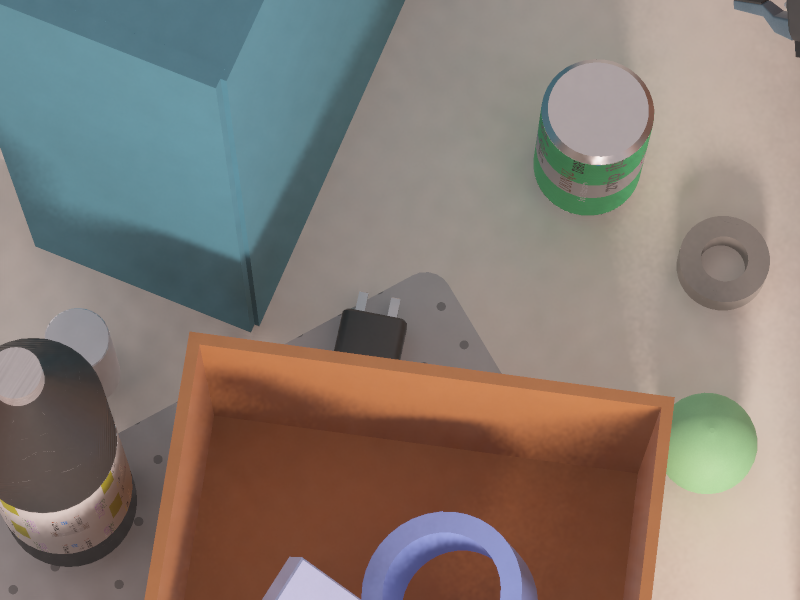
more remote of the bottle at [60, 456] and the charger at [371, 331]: charger
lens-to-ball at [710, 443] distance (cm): 187
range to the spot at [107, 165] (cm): 174
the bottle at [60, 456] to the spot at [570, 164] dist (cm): 42
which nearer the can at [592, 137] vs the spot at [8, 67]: spot at [8, 67]
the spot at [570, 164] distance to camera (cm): 190
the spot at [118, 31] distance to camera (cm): 154
